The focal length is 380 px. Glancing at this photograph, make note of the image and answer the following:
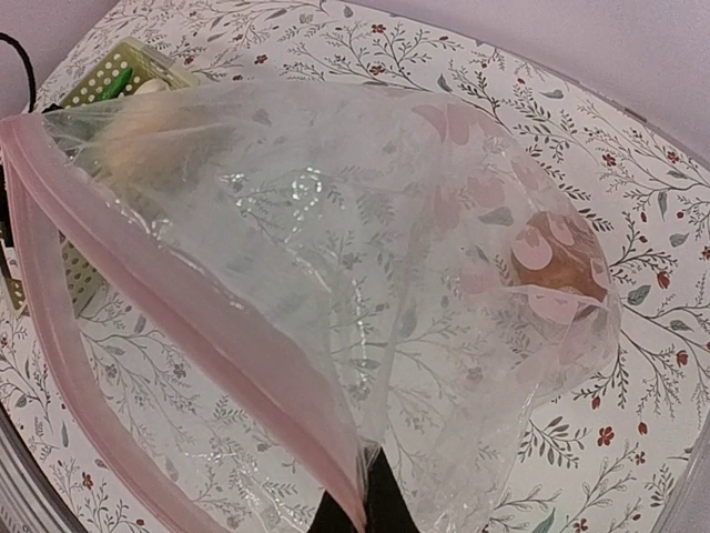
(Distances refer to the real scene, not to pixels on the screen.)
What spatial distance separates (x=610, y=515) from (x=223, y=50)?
65.8cm

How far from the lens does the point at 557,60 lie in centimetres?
34.5

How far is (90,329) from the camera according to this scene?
33.2 centimetres

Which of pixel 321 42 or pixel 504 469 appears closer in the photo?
pixel 504 469

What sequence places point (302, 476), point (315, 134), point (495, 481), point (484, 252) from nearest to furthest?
point (495, 481) → point (302, 476) → point (484, 252) → point (315, 134)

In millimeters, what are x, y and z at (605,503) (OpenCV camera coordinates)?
(206, 198, 223)

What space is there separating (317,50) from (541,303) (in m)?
0.362

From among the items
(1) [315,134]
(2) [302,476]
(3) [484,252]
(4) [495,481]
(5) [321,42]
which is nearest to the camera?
(4) [495,481]

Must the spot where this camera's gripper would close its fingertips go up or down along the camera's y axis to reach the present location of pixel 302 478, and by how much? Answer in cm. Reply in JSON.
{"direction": "down", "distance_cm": 11.8}

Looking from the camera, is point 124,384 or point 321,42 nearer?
point 124,384

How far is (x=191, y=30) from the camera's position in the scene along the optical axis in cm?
45.3

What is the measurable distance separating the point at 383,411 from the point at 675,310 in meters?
0.279

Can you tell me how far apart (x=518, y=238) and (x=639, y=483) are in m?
0.246

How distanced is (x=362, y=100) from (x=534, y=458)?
1.180 ft

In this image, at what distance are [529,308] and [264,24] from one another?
1.521ft

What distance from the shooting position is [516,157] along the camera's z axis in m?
0.322

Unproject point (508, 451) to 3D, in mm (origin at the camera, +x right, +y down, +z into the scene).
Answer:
(118, 144, 252)

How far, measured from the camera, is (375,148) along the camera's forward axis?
13.26 inches

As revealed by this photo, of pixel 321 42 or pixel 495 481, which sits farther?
pixel 321 42

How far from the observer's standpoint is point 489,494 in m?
0.244

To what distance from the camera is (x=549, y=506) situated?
0.232 metres

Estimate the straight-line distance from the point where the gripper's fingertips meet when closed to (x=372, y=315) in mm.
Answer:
198

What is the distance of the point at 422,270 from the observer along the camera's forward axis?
302 millimetres

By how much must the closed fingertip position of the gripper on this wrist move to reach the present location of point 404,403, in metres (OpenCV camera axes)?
(0.035, 0.054, 0.181)

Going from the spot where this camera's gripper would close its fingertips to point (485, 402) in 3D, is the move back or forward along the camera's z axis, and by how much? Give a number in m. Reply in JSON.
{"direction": "forward", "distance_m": 0.176}

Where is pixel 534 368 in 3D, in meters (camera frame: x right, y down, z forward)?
(0.141, 0.082, 0.271)

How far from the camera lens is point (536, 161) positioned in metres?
0.317
